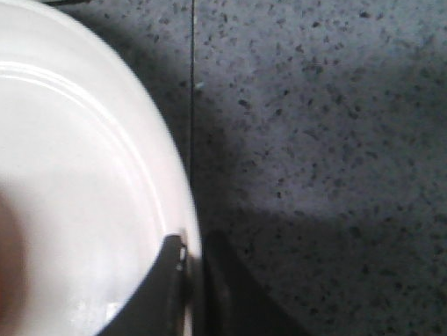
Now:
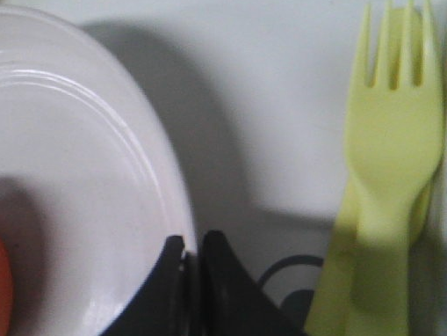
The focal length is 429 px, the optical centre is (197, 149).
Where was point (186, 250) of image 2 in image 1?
on the gripper
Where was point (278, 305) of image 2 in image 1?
on the gripper
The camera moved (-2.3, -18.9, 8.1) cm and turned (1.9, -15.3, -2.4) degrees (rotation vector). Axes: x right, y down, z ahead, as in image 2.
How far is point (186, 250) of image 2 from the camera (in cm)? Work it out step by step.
In image 1: it moves with the camera, so can't triangulate
Depth by eye ≈ 10.5 cm
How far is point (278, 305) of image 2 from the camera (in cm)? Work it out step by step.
In image 1: it moves with the camera, so can't triangulate
Depth by eye ≈ 12.1 cm
